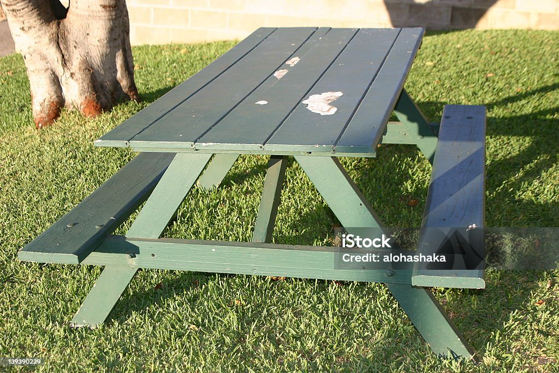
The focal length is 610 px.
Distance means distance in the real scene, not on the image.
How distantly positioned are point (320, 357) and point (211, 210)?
1362mm

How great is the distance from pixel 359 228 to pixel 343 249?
103mm

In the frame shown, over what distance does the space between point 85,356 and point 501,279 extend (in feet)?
6.23

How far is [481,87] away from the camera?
564 centimetres

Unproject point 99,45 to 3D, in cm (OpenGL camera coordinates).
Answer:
(-141, 111, -475)

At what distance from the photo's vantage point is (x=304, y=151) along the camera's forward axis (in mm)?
2047

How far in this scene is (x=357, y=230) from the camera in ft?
7.64

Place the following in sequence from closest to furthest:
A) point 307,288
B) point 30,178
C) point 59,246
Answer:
point 59,246, point 307,288, point 30,178

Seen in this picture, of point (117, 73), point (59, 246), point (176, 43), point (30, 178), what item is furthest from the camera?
point (176, 43)

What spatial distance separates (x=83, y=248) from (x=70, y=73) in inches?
115

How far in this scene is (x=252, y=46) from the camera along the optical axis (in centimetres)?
362

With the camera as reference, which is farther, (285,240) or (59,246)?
(285,240)

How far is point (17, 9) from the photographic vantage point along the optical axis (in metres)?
4.58

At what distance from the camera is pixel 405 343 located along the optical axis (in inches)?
97.7

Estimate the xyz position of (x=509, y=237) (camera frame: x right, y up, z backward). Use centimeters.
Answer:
(120, -27, -317)

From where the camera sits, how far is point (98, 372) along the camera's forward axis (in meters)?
2.39

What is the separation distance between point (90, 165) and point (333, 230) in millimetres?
1849

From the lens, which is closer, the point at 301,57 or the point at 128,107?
the point at 301,57

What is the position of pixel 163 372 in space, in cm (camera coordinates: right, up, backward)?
(-45, -73, -238)

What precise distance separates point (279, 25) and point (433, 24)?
197 centimetres

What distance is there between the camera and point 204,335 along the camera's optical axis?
256 cm

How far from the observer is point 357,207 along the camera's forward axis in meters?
2.32

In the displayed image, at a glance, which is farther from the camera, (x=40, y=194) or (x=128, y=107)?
(x=128, y=107)
